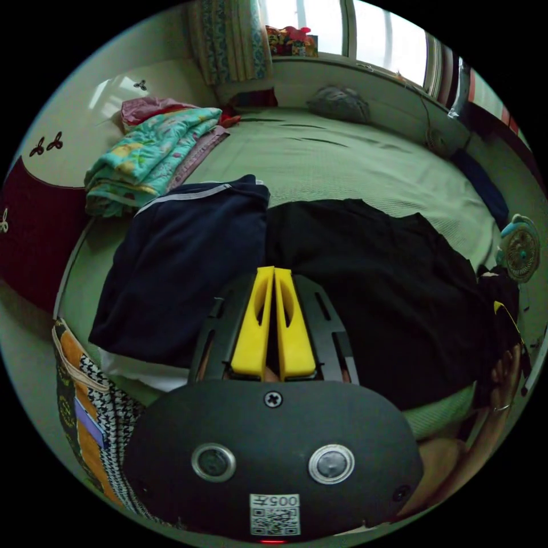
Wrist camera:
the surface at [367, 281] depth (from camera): 24.0 cm
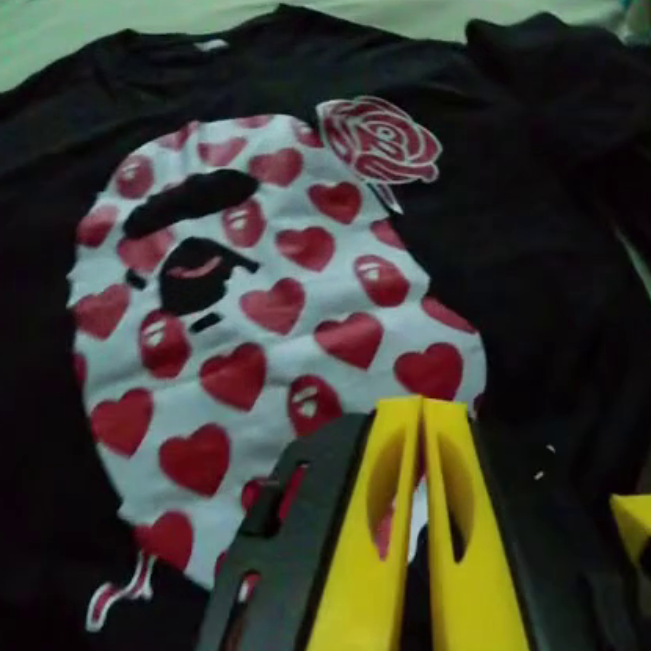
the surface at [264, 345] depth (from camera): 24.7 cm
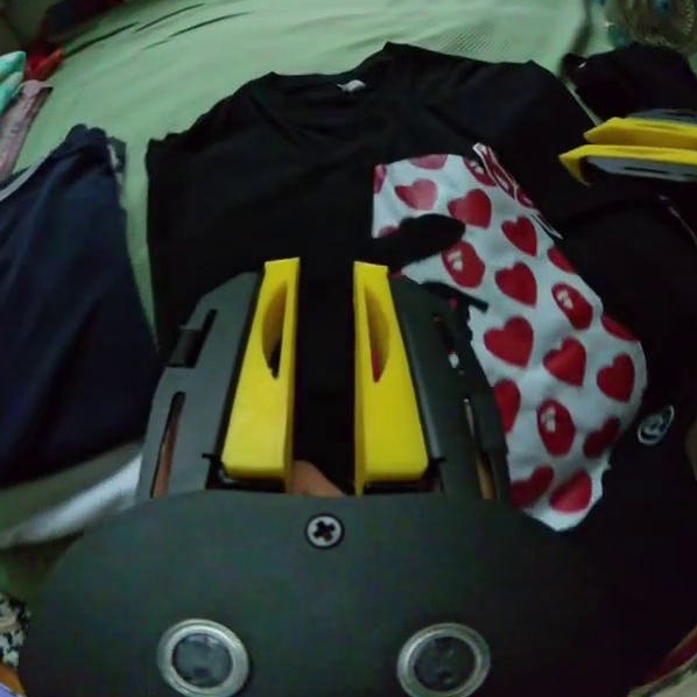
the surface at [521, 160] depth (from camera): 25.5 cm
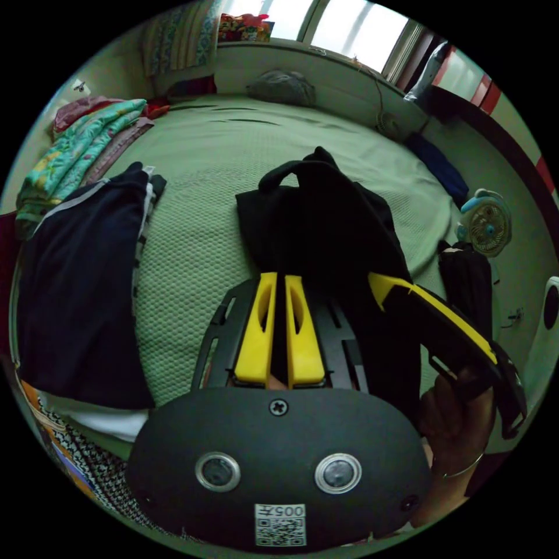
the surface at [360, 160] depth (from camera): 38.9 cm
